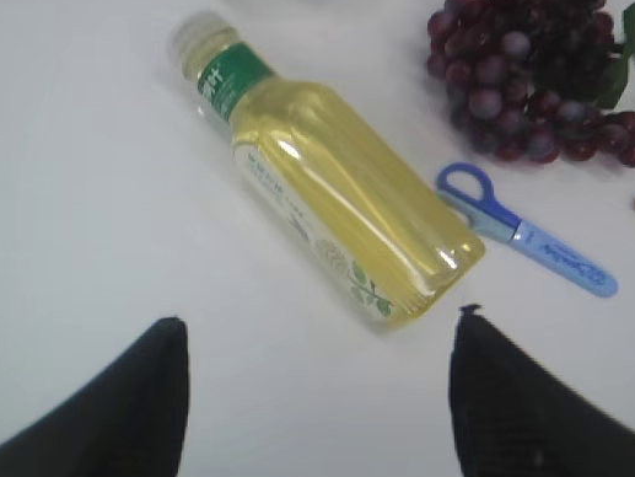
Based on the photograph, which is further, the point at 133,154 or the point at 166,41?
the point at 166,41

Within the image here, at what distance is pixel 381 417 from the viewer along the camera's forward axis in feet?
1.063

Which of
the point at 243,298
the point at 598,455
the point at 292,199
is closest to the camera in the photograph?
the point at 598,455

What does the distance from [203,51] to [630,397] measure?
12.04 inches

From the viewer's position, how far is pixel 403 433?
323mm

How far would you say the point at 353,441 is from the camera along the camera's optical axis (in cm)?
31.8

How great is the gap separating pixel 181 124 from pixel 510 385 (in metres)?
0.301

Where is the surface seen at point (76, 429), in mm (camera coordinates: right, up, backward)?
(-31, -25, -80)

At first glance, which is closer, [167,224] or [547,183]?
[167,224]

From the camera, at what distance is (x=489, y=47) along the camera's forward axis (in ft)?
1.128

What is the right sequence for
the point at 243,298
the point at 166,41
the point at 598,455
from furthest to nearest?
the point at 166,41
the point at 243,298
the point at 598,455

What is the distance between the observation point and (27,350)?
0.306 metres

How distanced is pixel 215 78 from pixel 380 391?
0.621 feet

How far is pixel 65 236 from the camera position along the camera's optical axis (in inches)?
12.85

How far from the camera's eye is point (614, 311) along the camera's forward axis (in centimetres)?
36.5

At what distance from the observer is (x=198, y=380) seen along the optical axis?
31.5 cm

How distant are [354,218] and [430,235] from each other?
38mm

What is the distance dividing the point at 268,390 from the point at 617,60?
0.289 m

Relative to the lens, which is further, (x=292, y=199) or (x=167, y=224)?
(x=167, y=224)

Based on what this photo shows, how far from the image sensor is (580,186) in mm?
389

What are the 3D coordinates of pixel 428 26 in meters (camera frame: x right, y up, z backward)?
(0.069, 0.133, -0.373)

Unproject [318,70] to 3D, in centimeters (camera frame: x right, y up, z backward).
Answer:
(0.1, 10.9, -38.6)

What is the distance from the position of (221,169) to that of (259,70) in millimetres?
65
